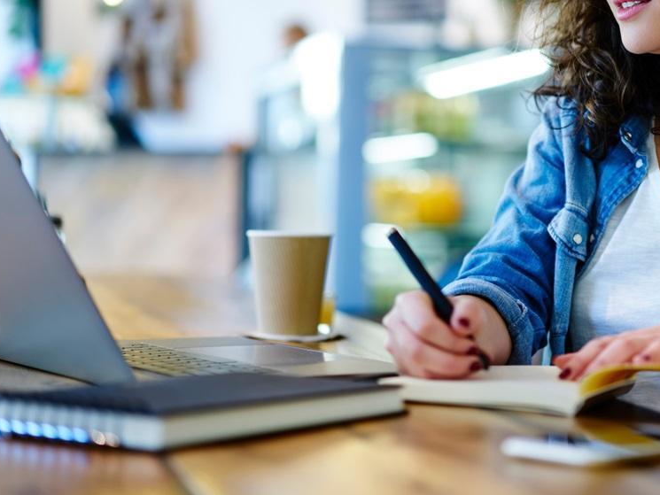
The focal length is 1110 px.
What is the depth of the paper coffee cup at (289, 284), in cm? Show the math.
Opposite edges: (288, 232), (288, 338)
Physical span ~ 13.4 cm
Span in pixels = 338 - 232 = 106 px
Distance from the camera = focal length * physical span / span in pixels = 1110 * 13.4 / 106 = 140.3 cm
